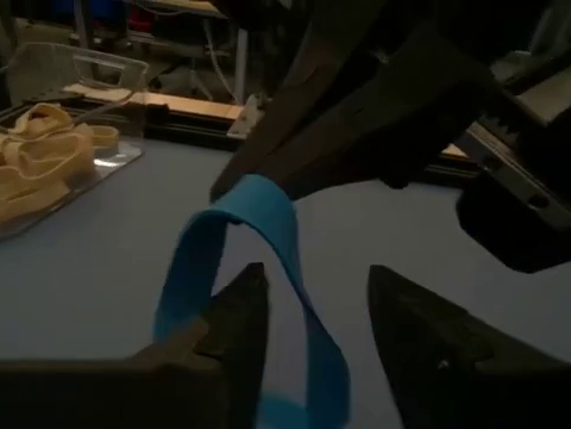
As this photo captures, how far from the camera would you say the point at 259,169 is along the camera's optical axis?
0.102 meters

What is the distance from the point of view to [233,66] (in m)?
2.819

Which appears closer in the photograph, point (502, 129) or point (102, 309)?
point (502, 129)

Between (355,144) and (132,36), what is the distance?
353.9cm

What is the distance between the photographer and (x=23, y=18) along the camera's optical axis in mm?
3471

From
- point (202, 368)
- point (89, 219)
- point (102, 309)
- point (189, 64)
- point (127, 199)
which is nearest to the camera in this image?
point (202, 368)

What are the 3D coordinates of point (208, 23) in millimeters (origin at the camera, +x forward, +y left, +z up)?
(2694, 536, 1334)

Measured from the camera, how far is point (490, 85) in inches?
4.14

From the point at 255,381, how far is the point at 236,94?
2928 millimetres

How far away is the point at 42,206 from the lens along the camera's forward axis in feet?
1.187

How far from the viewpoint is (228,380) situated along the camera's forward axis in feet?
0.196

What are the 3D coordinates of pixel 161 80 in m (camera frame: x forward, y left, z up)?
(3.138, 1.012, 1.088)

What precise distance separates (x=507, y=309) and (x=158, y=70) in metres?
3.420

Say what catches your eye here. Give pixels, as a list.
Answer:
- band (314, 346)

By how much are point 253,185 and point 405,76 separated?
0.176 ft

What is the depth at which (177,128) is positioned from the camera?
537 millimetres

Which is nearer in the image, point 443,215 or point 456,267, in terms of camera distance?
point 456,267

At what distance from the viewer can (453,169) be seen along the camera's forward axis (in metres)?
0.543
